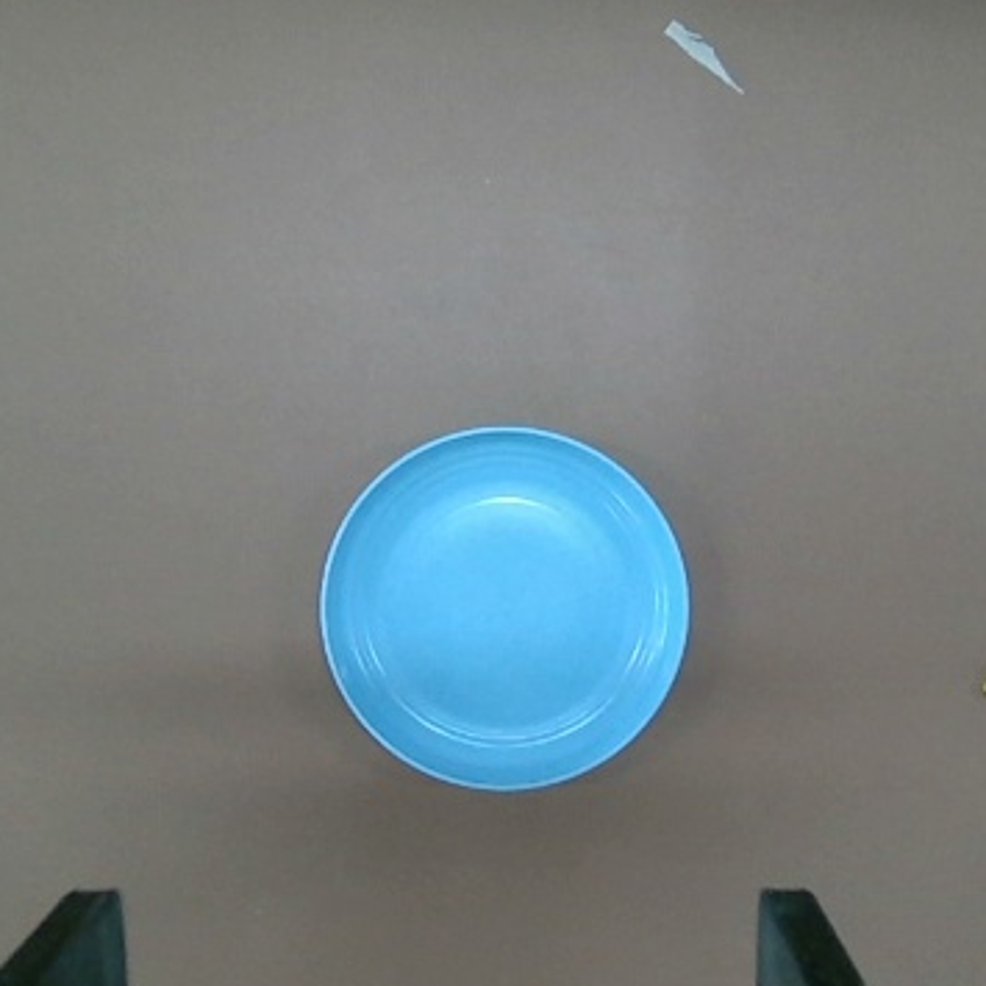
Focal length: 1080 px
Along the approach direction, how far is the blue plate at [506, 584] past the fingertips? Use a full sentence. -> Only counting the approach direction, the blue plate at [506, 584] is forward of the fingertip plane by 43.0 cm.
